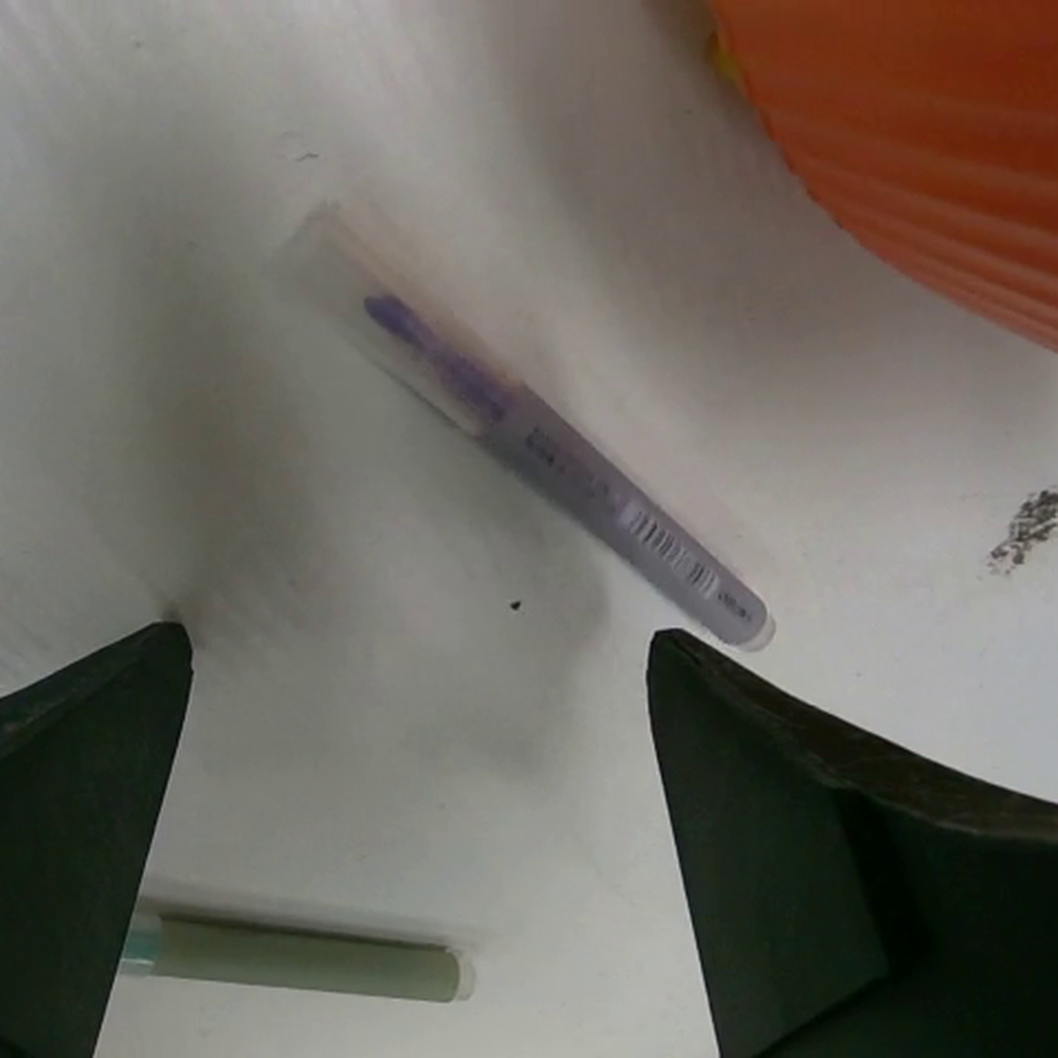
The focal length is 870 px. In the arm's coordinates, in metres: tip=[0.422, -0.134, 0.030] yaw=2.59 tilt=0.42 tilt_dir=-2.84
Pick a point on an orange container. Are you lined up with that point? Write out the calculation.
Orange container: at (975, 137)
Going straight down, the gripper lands at: (402, 614)
Offset right in the picture ≈ 0.037 m
Offset up in the picture ≈ 0.085 m
Picture right, in the arm's axes = (cos(yaw), sin(yaw)) = (cos(2.59), sin(2.59)) = (-0.852, 0.524)
Picture up, in the arm's axes = (-sin(yaw), cos(yaw)) = (-0.524, -0.852)
Move = offset right * picture right + offset up * picture up = 0.037 * (-0.852, 0.524) + 0.085 * (-0.524, -0.852) = (-0.076, -0.053) m
New position = tip + move = (0.422, -0.134) + (-0.076, -0.053) = (0.346, -0.187) m
Distance to move = sqrt((-0.076)^2 + (-0.053)^2) = 0.093 m
Lined up (within 0.02 m)? 0.093 >= 0.02, so no
